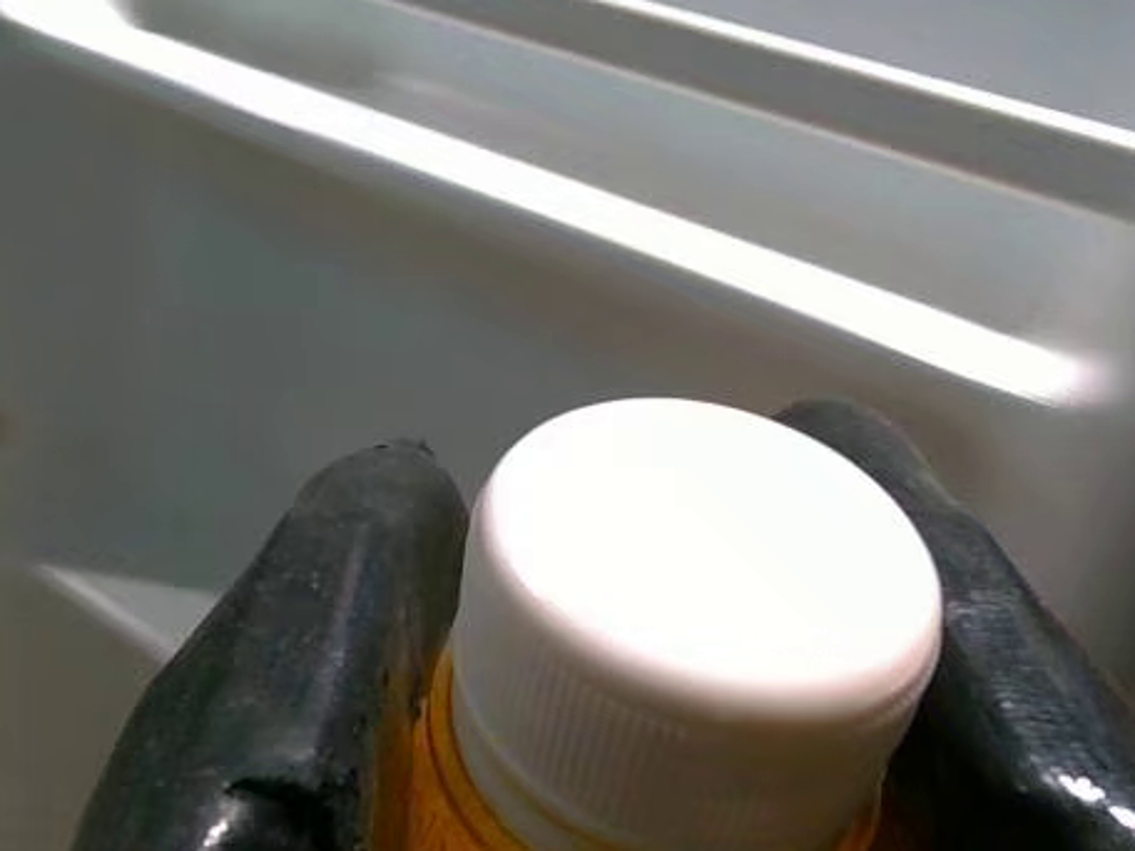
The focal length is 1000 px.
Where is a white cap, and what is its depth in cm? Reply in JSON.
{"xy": [695, 640], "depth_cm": 5.6}
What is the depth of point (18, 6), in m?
0.311
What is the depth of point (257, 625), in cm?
6.3
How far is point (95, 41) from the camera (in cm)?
30.7
